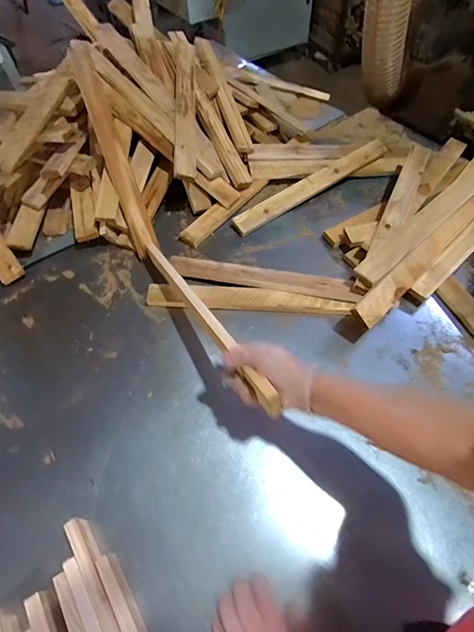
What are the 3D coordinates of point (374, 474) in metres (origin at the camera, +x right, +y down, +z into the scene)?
(0.224, 0.257, 0.586)

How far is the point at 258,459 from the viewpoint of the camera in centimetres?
60.3

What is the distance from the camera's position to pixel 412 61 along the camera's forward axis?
1333 millimetres

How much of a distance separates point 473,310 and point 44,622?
0.89 m

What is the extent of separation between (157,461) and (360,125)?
1261 millimetres

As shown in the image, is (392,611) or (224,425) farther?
(224,425)

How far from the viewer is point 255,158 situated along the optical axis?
100.8 cm

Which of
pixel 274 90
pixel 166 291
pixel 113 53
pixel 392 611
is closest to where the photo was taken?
pixel 392 611

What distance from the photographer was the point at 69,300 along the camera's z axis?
796 mm

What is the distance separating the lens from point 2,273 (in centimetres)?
80.4

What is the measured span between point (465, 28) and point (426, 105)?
357mm

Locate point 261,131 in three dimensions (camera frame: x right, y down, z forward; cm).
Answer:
(8.0, -60.0, 117.2)

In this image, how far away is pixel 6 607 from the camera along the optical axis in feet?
1.64

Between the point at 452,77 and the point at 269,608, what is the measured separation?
5.345 feet

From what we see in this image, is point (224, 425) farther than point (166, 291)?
No

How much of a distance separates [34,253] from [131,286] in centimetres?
27.5

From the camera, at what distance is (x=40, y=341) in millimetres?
736

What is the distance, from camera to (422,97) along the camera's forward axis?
56.08 inches

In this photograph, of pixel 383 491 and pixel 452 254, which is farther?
pixel 452 254

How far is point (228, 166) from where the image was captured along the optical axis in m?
0.96

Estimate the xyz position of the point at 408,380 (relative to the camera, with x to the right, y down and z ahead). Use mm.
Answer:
(331, 124, 694)

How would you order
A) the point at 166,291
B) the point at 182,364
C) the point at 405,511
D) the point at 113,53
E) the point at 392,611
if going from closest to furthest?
the point at 392,611, the point at 405,511, the point at 182,364, the point at 166,291, the point at 113,53

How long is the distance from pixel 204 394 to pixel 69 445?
0.24m
